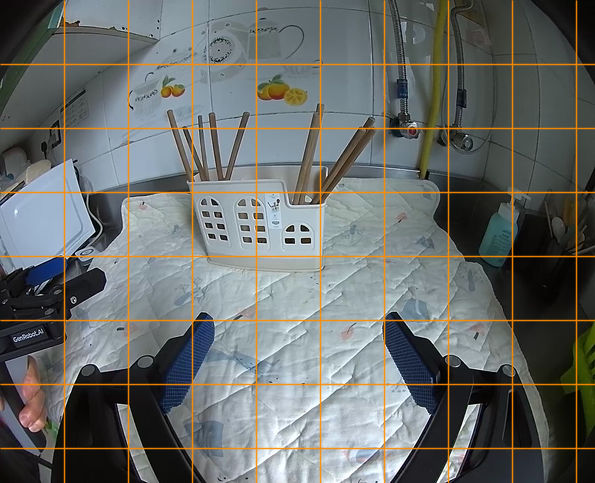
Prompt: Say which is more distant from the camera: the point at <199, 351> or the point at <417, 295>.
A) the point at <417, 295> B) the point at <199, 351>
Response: A

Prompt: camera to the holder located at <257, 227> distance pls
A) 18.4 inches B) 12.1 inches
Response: B

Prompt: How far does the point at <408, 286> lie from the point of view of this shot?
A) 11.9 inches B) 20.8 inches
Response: A

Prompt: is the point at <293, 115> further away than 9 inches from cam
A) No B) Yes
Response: B

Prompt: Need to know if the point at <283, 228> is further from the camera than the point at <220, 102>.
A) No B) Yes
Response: A

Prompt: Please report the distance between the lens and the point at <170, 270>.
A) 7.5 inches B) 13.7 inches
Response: B

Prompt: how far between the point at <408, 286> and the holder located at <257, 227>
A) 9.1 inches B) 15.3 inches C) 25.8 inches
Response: A

